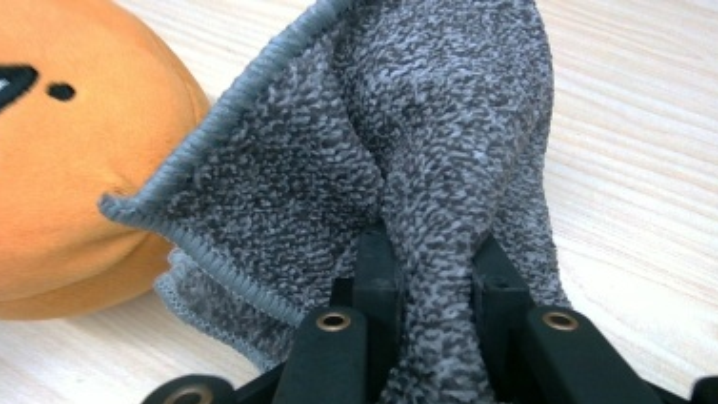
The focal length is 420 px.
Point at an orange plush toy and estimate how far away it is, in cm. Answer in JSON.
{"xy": [96, 100], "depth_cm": 13.2}
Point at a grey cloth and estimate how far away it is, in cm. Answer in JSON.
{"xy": [379, 122], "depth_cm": 10.0}
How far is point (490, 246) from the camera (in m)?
0.091
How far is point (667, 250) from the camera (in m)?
0.197
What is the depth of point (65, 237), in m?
0.121
